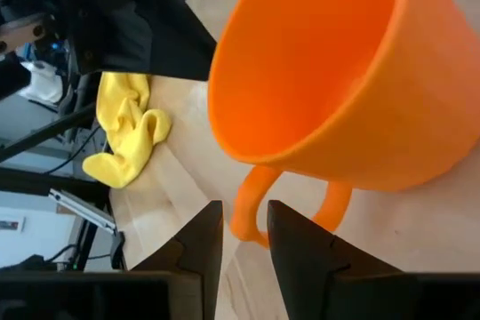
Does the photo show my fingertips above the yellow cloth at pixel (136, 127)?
No.
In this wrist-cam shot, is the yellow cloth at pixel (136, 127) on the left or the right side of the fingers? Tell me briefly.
Left.
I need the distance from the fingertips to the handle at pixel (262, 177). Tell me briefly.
approx 1.9 centimeters
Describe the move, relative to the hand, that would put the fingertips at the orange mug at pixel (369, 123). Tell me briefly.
Looks like 3.0 centimeters right, 3.8 centimeters up and 1.7 centimeters back.
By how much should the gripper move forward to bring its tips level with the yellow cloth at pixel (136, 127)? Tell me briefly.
About 34.4 centimeters along the axis.
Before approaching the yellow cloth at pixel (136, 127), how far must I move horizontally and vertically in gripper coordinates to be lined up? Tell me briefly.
You'd move 14.4 centimeters left and 5.2 centimeters down.
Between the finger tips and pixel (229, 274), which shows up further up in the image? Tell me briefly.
In the image, the finger tips appear further up.
